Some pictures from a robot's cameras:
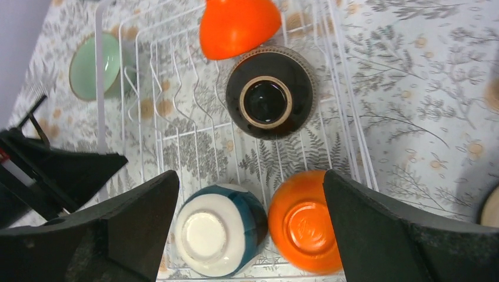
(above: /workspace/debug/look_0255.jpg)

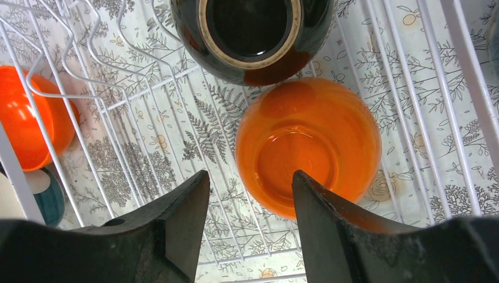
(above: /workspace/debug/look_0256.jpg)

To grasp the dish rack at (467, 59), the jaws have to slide right.
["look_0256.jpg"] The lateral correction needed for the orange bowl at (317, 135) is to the right.
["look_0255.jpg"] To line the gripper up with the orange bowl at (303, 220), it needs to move 0.052 m right.
